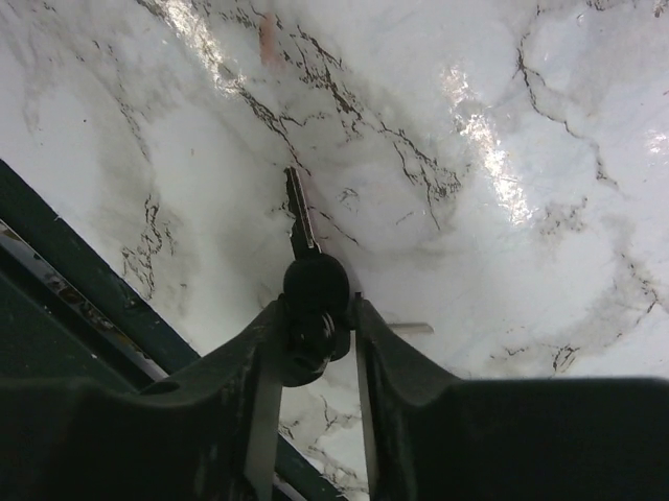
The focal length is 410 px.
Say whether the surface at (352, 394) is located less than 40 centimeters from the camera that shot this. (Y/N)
Y.
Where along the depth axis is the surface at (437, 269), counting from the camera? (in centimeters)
Approximately 14.4 centimeters.
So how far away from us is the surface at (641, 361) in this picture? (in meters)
Approximately 0.162 meters.
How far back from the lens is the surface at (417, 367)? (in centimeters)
Approximately 8.4 centimeters.
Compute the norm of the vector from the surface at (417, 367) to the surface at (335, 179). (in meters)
Approximately 0.067 meters.
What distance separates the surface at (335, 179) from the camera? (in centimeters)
Approximately 12.9 centimeters.
